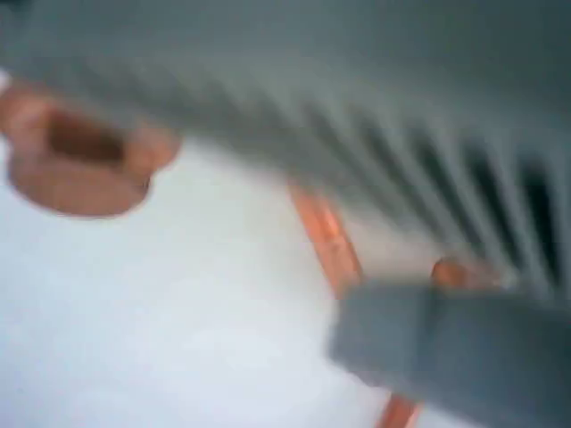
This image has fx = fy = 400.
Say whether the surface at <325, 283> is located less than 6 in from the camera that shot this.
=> No
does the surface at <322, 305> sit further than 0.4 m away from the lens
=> No
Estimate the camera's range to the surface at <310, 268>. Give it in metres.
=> Roughly 0.239 m from the viewpoint.
